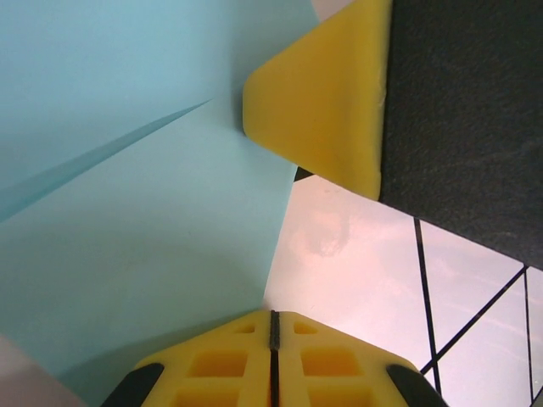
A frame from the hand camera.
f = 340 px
For the spot at pixel (x=300, y=127) and the spot at pixel (x=255, y=152), which is farther from the camera? The spot at pixel (x=255, y=152)
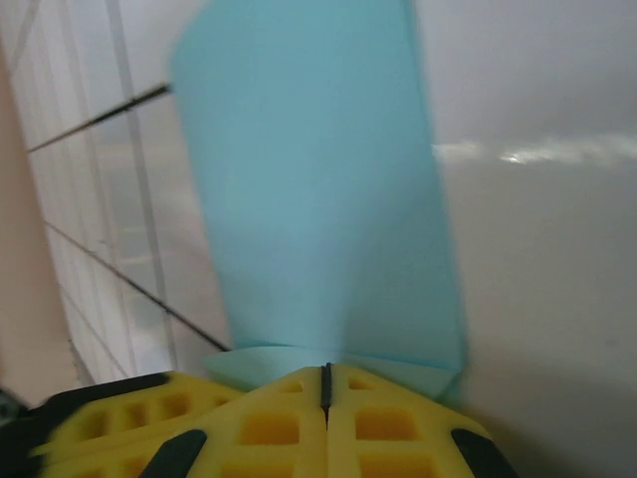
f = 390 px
For the spot at pixel (x=423, y=309) and the spot at pixel (x=172, y=382), which is farther from the camera? The spot at pixel (x=172, y=382)
